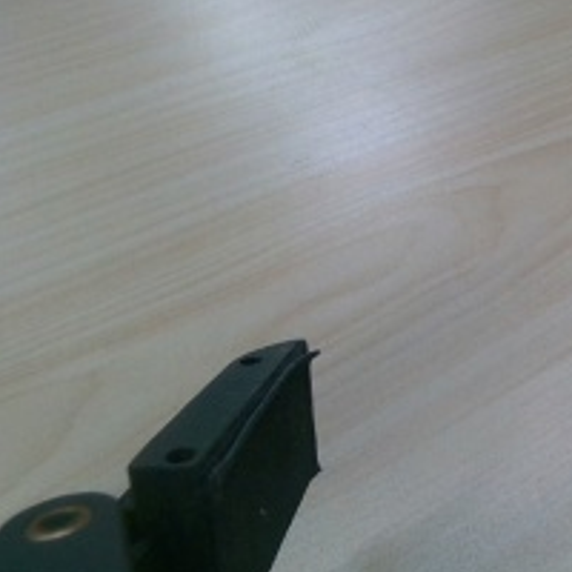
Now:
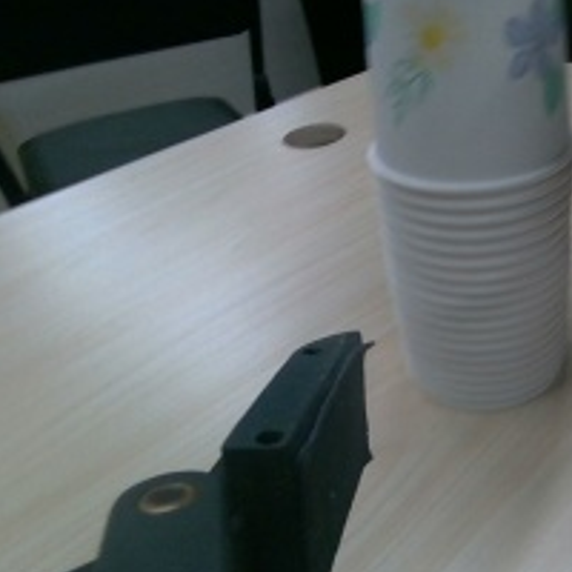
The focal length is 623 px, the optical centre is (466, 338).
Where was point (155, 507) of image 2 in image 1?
on the gripper
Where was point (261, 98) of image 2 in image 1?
out of view
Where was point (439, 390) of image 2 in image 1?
out of view
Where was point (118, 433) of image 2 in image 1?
[500, 25]
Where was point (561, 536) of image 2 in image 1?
out of view
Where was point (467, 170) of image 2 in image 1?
out of view
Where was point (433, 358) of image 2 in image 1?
out of view
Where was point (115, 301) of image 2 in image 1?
out of view
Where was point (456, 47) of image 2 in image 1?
out of view
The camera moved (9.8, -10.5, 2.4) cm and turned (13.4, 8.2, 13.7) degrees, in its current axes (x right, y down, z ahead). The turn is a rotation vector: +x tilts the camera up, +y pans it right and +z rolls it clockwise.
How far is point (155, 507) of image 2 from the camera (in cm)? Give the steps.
In image 1: it moves with the camera, so can't triangulate
Estimated depth ~ 6.8 cm
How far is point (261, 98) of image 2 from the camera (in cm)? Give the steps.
In image 1: out of view, so can't triangulate
Estimated depth ~ 112.4 cm
